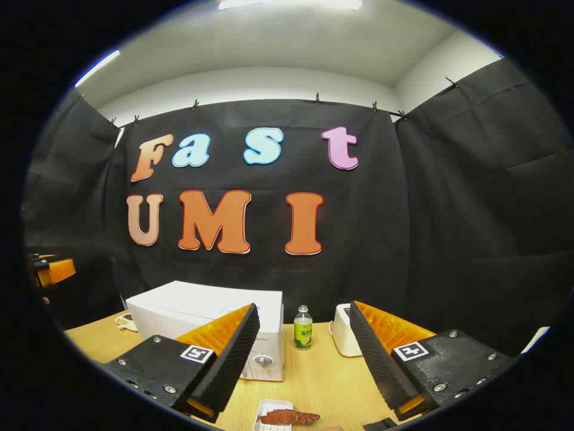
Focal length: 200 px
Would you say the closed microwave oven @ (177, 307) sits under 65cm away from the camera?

yes

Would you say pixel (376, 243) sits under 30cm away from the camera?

no

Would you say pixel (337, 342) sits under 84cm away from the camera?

yes

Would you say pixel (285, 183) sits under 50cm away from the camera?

no

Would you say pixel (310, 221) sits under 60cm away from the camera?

no

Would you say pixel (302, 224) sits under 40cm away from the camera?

no

